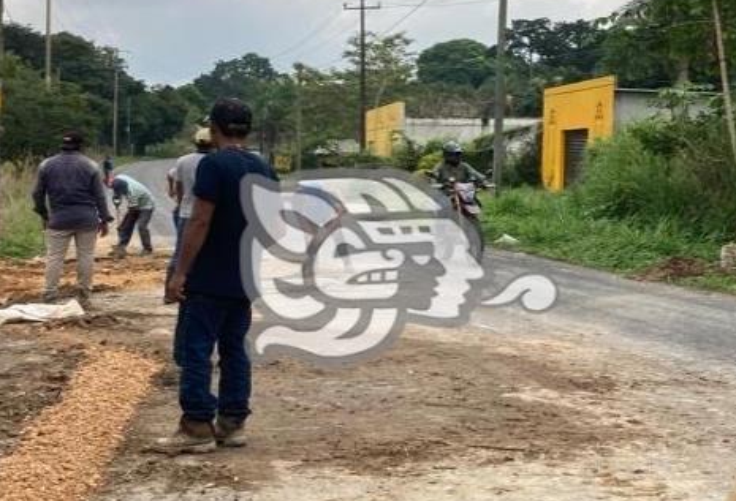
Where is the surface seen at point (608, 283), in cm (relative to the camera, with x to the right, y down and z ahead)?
(327, 46, 1575)

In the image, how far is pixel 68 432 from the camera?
6.16 metres

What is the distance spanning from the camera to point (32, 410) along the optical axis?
6.69m

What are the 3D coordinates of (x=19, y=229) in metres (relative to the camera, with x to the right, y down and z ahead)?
(-5.86, -0.34, 19.83)

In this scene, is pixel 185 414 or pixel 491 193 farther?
pixel 491 193

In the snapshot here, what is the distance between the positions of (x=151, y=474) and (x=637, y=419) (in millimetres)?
2935

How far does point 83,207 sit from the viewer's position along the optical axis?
10.6m

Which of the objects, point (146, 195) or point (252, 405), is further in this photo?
point (146, 195)

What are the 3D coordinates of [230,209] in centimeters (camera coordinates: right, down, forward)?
(-66, -20, 568)

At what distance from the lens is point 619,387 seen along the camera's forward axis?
25.6 feet

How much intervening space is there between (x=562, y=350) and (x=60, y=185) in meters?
4.67

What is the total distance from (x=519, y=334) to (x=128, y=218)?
276 inches

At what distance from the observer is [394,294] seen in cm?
1215

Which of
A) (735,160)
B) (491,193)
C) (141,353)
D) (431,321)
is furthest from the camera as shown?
(491,193)

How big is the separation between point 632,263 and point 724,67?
3408 millimetres

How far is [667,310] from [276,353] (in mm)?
5393

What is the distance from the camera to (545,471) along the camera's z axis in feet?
18.4

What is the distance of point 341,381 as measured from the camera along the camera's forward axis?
25.6 feet

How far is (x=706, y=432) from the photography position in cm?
653

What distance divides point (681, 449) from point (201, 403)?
99.4 inches

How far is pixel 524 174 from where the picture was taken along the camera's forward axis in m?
38.2

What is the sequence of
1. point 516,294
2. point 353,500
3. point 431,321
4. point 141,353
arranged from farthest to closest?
point 516,294 > point 431,321 > point 141,353 > point 353,500

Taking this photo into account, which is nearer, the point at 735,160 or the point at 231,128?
the point at 231,128
